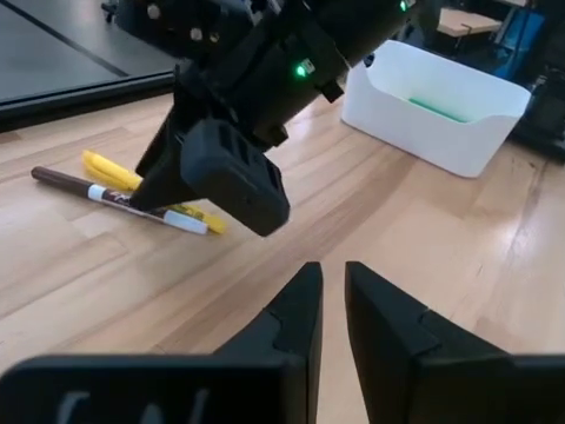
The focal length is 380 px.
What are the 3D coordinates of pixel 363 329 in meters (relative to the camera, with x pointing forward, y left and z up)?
(0.084, -0.018, -0.026)

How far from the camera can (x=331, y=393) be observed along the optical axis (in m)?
0.202

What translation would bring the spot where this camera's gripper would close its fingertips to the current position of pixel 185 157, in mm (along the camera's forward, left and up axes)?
(64, 59, 45)

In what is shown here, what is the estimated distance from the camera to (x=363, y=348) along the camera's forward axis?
0.085m

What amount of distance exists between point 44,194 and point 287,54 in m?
0.205

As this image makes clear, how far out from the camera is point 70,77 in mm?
2325

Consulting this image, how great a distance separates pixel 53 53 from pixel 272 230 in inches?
116.29

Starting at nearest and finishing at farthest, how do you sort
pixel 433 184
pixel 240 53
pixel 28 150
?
pixel 240 53, pixel 28 150, pixel 433 184

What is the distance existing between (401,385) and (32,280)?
0.232m

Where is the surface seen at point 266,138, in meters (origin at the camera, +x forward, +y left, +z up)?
(0.232, 0.009, 0.044)

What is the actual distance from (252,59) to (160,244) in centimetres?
13.7

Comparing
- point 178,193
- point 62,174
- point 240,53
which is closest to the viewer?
point 240,53

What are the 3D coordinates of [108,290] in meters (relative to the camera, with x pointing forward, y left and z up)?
(0.229, 0.102, -0.046)

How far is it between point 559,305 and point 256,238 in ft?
0.792

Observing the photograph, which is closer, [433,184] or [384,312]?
[384,312]

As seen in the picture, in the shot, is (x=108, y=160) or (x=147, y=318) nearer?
(x=147, y=318)

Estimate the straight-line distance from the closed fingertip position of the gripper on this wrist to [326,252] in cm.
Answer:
17.9

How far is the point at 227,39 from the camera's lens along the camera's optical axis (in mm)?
197

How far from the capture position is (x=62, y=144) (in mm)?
335

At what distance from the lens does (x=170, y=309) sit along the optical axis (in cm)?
22.6

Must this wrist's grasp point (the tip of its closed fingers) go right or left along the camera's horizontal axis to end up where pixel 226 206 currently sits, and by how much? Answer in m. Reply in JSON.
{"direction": "left", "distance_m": 0.041}

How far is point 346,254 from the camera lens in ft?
0.946

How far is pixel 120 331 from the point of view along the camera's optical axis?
211 millimetres

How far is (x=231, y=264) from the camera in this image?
0.261m

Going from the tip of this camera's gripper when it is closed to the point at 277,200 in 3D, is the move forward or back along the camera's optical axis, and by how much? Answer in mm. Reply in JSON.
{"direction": "forward", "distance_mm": 72}

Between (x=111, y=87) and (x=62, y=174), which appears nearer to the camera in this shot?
(x=62, y=174)

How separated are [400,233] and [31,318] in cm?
26.2
